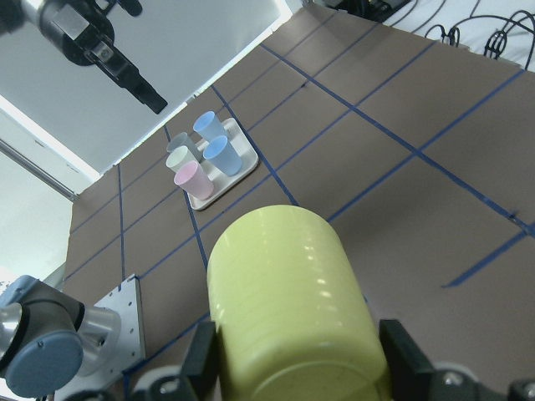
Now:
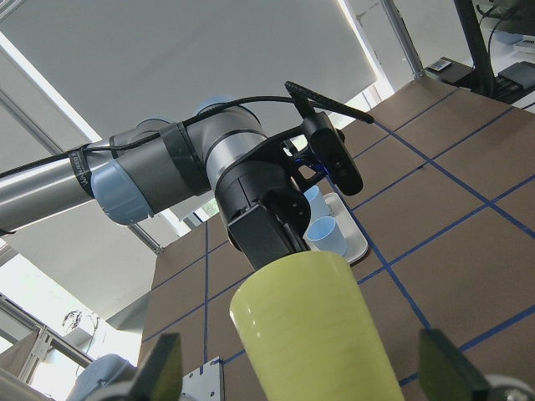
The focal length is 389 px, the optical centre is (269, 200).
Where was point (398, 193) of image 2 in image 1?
[284, 110]
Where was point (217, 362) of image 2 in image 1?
[133, 278]
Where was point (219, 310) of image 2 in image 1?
[134, 237]
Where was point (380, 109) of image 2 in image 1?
[273, 37]
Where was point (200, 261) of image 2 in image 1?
[114, 200]
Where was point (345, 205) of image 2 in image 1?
[241, 127]
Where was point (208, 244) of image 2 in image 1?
[121, 183]
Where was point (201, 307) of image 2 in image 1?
[117, 239]
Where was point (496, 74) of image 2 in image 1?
out of view
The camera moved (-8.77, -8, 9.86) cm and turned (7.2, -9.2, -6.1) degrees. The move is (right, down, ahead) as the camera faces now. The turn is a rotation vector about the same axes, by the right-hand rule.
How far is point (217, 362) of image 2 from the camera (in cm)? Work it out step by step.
In image 1: (133, 278)
Lens distortion: small
Corrected for the turn = (133, 278) rotated by (-7.2, 9.2, 6.1) degrees = (187, 314)
Shift in y = 314 − 362 = -48 px
Pixels from centre = 314 − 200 = 114 px
Depth = (focal length × move down − pixels from centre × move ahead) / shift = (389 × (-8) − 114 × 9.86) / (-48) = (-3112 − 1124.04) / (-48) = -4236.04 / (-48) = 88.3 cm
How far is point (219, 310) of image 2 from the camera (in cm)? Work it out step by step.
In image 1: (134, 237)
Lens distortion: small
Corrected for the turn = (134, 237) rotated by (-7.2, 9.2, 6.1) degrees = (193, 273)
Shift in y = 273 − 310 = -37 px
Pixels from centre = 273 − 200 = 73 px
Depth = (focal length × move down − pixels from centre × move ahead) / shift = (389 × (-8) − 73 × 9.86) / (-37) = (-3112 − 719.78) / (-37) = -3831.78 / (-37) = 103.6 cm
